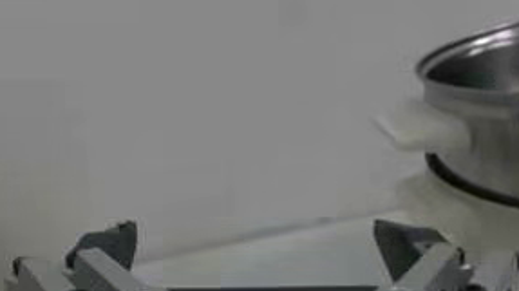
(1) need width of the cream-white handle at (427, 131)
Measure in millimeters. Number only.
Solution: 62
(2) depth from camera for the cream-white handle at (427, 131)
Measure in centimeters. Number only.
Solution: 39.8
